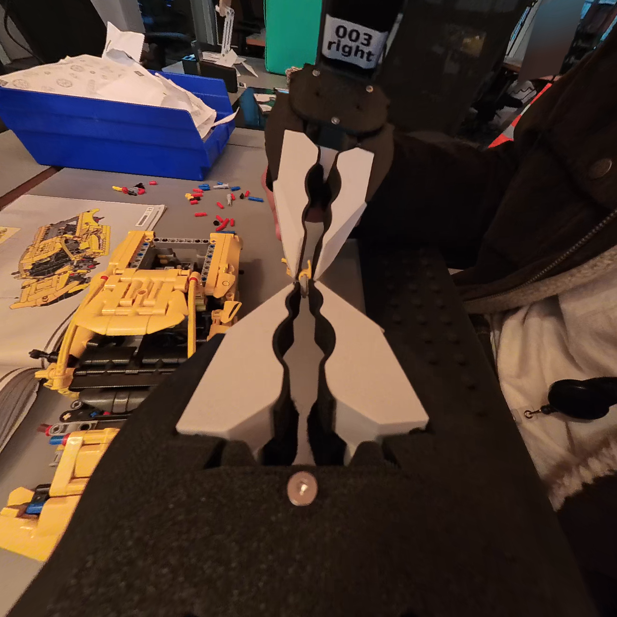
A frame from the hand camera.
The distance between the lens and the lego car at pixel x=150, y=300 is 18.5 centimeters.
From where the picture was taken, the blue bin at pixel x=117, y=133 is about 37.9 centimeters away.
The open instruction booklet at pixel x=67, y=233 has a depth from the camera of 32.0 centimeters.
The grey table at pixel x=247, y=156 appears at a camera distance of 52.1 centimeters.
